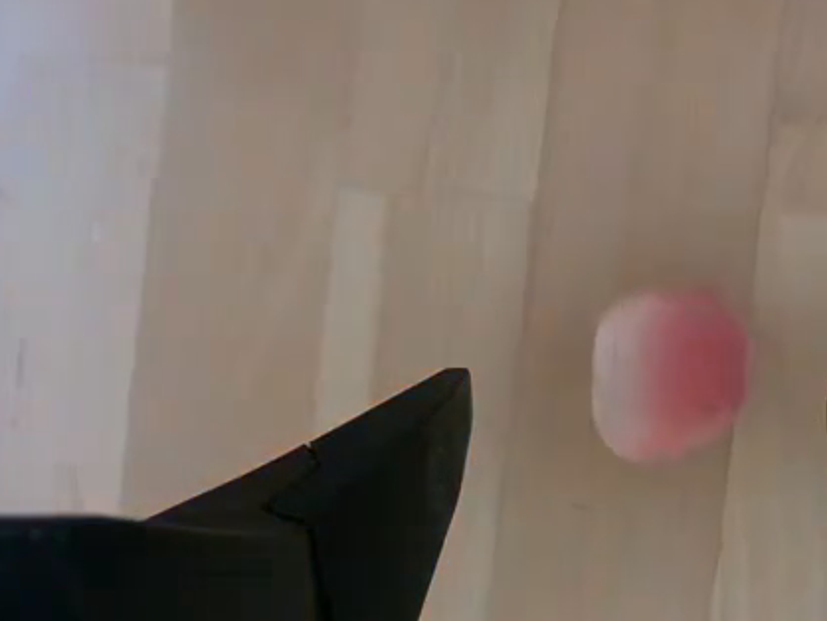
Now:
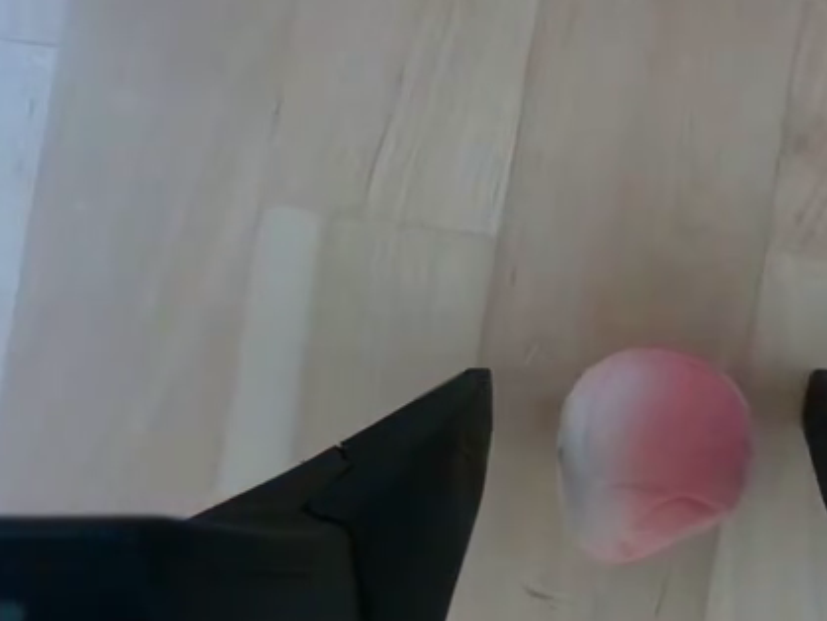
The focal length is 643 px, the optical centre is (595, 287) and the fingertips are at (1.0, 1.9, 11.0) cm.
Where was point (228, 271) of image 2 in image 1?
[312, 247]
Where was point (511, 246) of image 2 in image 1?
[545, 211]
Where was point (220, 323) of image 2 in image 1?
[308, 290]
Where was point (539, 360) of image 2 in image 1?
[575, 303]
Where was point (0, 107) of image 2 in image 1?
[124, 119]
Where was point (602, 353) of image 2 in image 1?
[625, 295]
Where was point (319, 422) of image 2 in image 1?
[393, 368]
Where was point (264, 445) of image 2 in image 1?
[348, 390]
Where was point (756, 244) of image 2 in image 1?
[755, 199]
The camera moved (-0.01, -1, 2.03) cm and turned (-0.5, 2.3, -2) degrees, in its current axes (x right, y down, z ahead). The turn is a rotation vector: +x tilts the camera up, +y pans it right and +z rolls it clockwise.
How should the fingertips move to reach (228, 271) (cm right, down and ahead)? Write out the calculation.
In image 1: (312, 247)
Lens distortion: small
Without the rotation = (312, 247) rotated by (0.5, -2.3, 2) degrees = (282, 230)
Parallax in x = 282 - 228 = 54 px
Pixels from centre = 282 - 595 = -313 px
Depth = (focal length * move right - pixels from centre * move ahead) / parallax = (643 * (-0.01) - (-313) * 2.03) / 54 = (-6.43 - (-635.39)) / 54 = 628.96 / 54 = 11.6 cm
Right of the camera = (x - centre x) * depth / focal length = (228 - 595) * 11.6 / 643 = -6.6 cm
Down from the camera = (y - centre y) * depth / focal length = (271 - 287) * 11.6 / 643 = -0.3 cm
From the fingertips = (right, down, depth) - fingertips = (-6.6, -0.3, 11.6) - (1.0, 1.9, 11.0) = (-7.6, -2.2, 0.6) cm
Is that point where the fingertips would close? no
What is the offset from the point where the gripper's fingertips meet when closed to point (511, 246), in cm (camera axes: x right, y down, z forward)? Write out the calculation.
In image 1: (545, 211)
Lens distortion: small
Without the rotation = (545, 211) rotated by (0.5, -2.3, 2) degrees = (522, 203)
Parallax in y = 203 - 246 = -43 px
Pixels from centre = 203 - 287 = -84 px
Depth = (focal length * move down - pixels from centre * move ahead) / parallax = (643 * (-1) - (-84) * 2.03) / (-43) = (-643 - (-170.52)) / (-43) = -472.48 / (-43) = 11.0 cm
Right of the camera = (x - centre x) * depth / focal length = (511 - 595) * 11.0 / 643 = -1.4 cm
Down from the camera = (y - centre y) * depth / focal length = (246 - 287) * 11.0 / 643 = -0.7 cm
From the fingertips = (right, down, depth) - fingertips = (-1.4, -0.7, 11.0) - (1.0, 1.9, 11.0) = (-2.4, -2.6, 0.0) cm
Is that point where the fingertips would close? no
